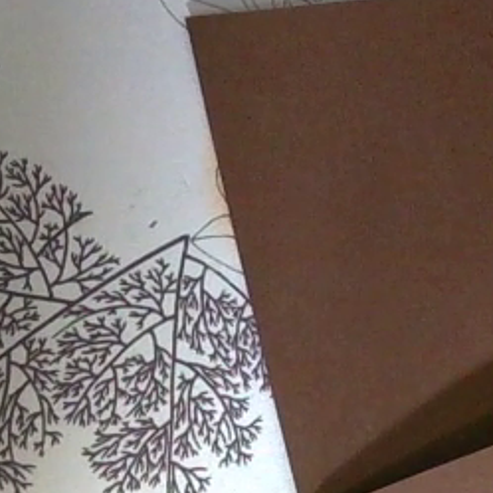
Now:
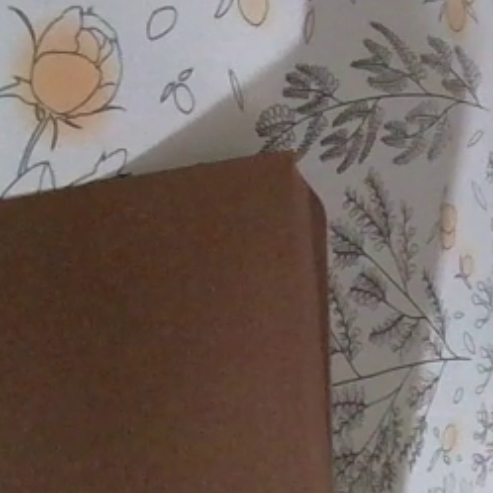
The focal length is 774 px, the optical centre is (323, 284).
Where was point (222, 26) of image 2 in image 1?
out of view
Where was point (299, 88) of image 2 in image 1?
out of view
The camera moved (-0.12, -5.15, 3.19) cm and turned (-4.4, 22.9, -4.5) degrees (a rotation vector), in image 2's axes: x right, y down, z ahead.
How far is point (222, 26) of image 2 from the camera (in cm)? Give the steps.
Match in image 1: out of view, so can't triangulate
Estimated depth: about 15.1 cm
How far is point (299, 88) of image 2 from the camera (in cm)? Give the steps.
Match in image 1: out of view, so can't triangulate
Estimated depth: about 17.1 cm
